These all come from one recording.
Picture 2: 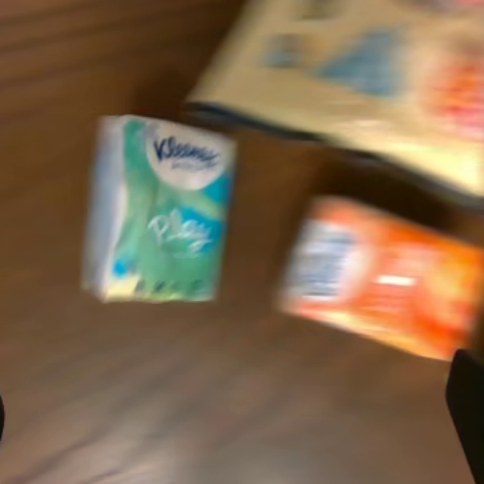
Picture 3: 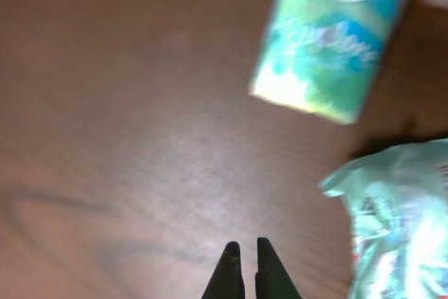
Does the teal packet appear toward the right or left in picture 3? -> Right
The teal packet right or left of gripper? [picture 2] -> Left
